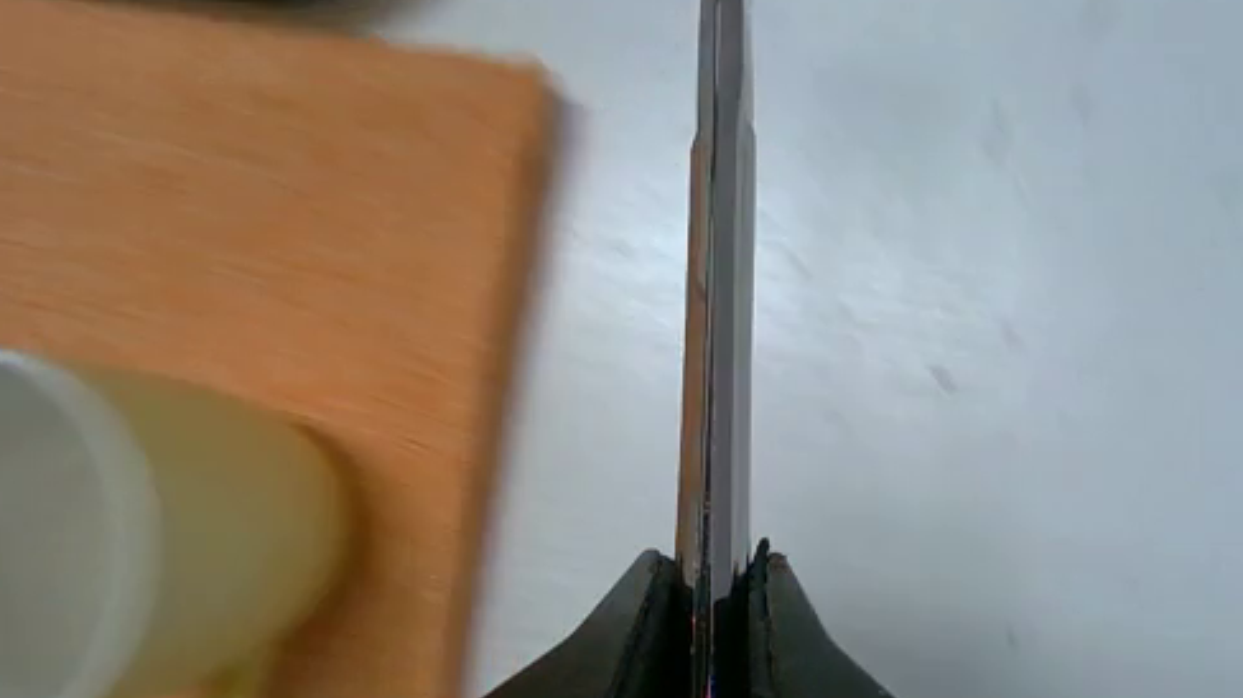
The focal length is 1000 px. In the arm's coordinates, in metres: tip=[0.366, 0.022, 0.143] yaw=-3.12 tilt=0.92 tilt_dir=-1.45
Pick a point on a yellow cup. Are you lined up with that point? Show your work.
Yellow cup: at (141, 526)
Going straight down, the gripper lands at: (791, 539)
Error right in the picture ≈ -0.116 m
Error up in the picture ≈ 0.006 m
Picture right, in the arm's axes = (cos(yaw), sin(yaw)) = (cos(-3.12), sin(-3.12)) = (-1.000, -0.022)
Picture up, in the arm's axes = (-sin(yaw), cos(yaw)) = (0.022, -1.000)
Move = error right × picture right + error up × picture up = -0.116 × (-1.000, -0.022) + 0.006 × (0.022, -1.000) = (0.116, -0.003) m
Target = tip + move = (0.366, 0.022) + (0.116, -0.003) = (0.482, 0.019) m
Distance to move = √(0.116² + (-0.003)²) = 0.116 m
Lined up (within 0.02 m)? 0.116 ≥ 0.02, so no
